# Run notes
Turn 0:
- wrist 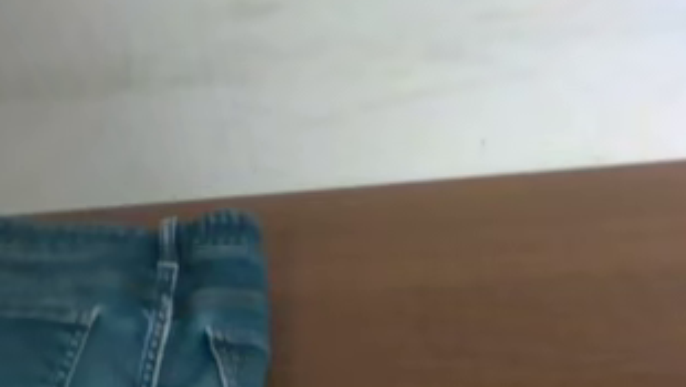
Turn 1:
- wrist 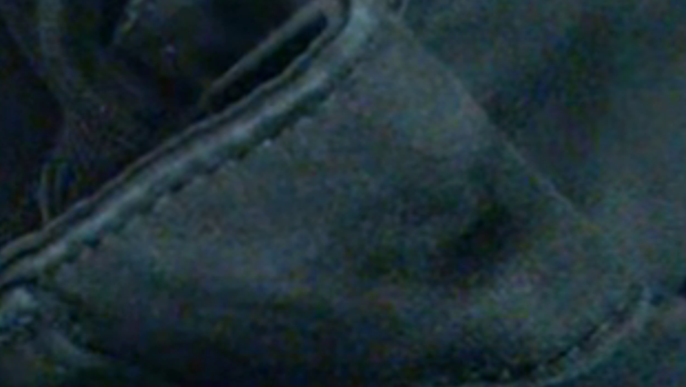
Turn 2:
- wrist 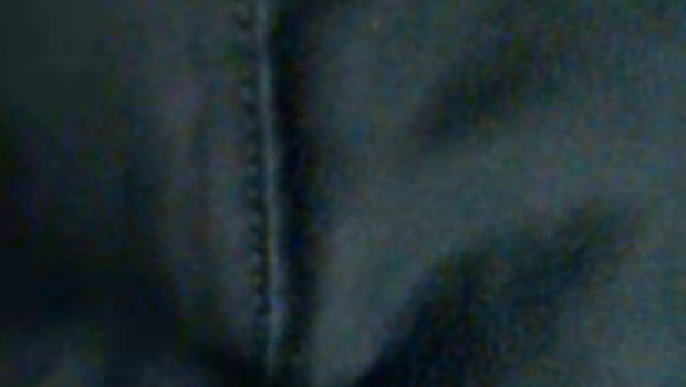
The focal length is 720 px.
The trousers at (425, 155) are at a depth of 10.5 centimeters.
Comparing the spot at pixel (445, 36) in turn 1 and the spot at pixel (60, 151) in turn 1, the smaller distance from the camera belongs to the spot at pixel (60, 151) in turn 1.
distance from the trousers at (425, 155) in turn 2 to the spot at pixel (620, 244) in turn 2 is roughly 3.7 centimeters
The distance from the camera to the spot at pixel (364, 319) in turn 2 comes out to 10.6 centimeters.
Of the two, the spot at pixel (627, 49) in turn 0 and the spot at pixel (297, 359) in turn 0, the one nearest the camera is the spot at pixel (297, 359) in turn 0.
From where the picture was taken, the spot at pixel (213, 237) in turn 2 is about 9.7 centimeters away.
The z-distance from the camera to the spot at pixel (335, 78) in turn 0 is 61.1 centimeters.
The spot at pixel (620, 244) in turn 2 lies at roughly 11.8 centimeters from the camera.
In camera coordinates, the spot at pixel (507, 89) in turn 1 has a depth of 14.3 centimeters.
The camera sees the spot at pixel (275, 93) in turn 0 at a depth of 61.3 centimeters.
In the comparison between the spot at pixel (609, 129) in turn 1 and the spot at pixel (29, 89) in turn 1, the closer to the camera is the spot at pixel (29, 89) in turn 1.
